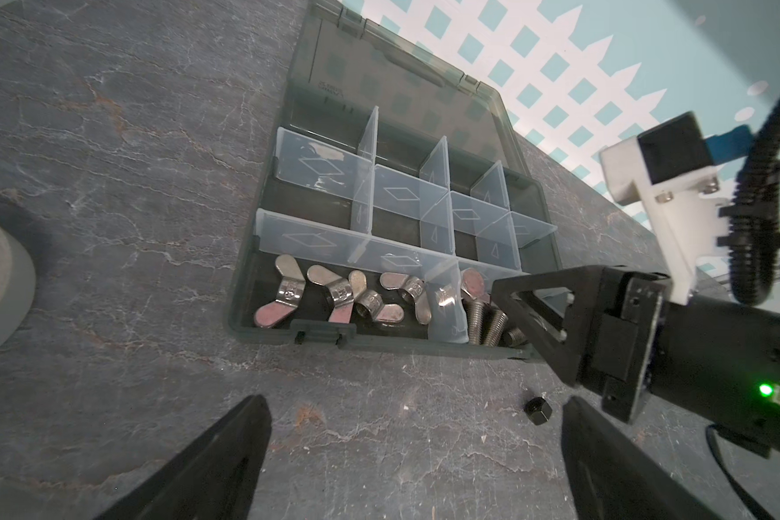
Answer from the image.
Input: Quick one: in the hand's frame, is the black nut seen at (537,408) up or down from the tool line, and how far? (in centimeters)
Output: down 16.2
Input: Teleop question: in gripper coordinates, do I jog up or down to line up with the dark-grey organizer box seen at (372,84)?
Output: up
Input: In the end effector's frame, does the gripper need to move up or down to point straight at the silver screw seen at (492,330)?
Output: down
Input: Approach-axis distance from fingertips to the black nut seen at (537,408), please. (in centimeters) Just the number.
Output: 12.1
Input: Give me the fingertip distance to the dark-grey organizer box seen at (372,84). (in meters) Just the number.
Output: 0.355
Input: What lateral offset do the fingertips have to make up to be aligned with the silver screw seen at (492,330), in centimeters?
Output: right 8.0
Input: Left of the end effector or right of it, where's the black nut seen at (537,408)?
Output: right
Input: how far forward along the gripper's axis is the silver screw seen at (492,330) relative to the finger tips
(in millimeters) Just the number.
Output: 155
